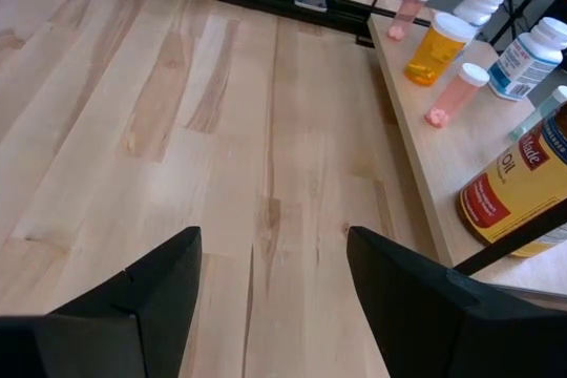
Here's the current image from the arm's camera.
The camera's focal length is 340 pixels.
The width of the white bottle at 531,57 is 5.2 cm.
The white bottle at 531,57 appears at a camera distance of 37.7 cm.
